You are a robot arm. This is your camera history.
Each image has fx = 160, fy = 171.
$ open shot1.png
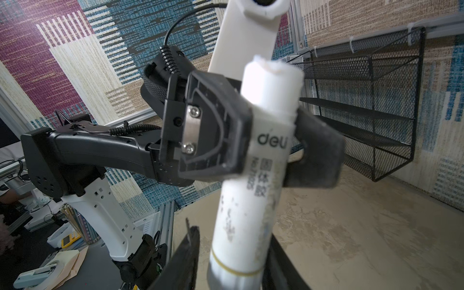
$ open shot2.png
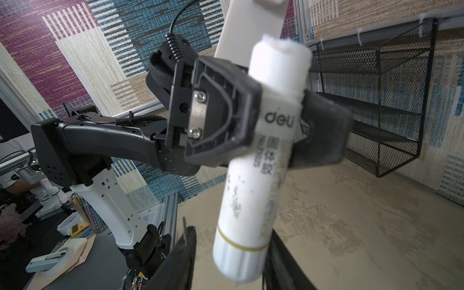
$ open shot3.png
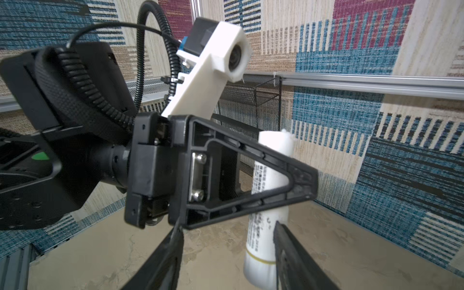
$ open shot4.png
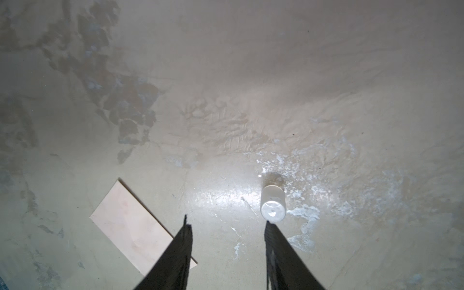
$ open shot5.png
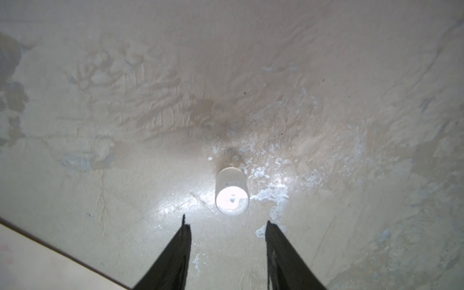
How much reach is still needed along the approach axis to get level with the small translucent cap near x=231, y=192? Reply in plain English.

Still 24 mm.

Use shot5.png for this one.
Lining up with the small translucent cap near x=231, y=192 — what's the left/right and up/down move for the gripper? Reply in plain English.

The move is 2 mm to the right and 8 mm up.

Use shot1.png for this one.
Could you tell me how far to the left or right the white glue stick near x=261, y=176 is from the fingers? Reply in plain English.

12 mm to the right, roughly.

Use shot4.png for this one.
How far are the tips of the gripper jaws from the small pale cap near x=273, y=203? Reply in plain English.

76 mm in a straight line.

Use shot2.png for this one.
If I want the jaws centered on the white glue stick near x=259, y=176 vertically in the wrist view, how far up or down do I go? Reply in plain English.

Approximately 50 mm up.

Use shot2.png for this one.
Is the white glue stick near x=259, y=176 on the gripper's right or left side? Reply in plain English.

The white glue stick near x=259, y=176? right.

